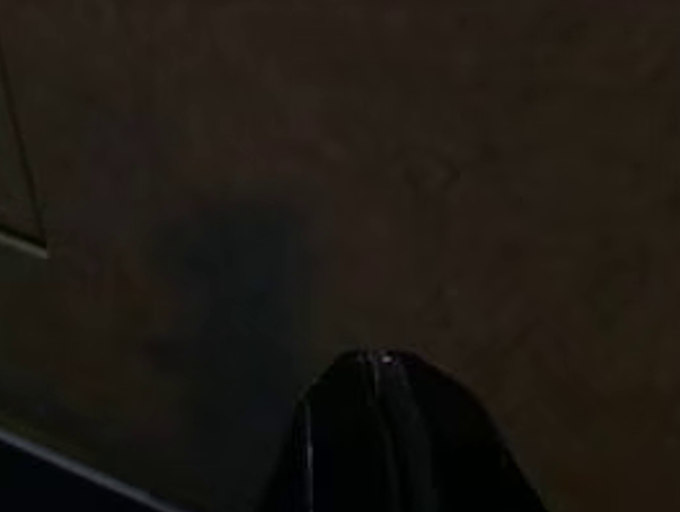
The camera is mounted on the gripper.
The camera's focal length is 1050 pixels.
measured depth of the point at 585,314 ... 43.5 centimetres
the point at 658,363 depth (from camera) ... 44.0 centimetres
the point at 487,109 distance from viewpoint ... 37.7 centimetres
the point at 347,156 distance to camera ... 42.3 centimetres
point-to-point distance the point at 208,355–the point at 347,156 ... 20.2 centimetres
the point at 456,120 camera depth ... 38.6 centimetres
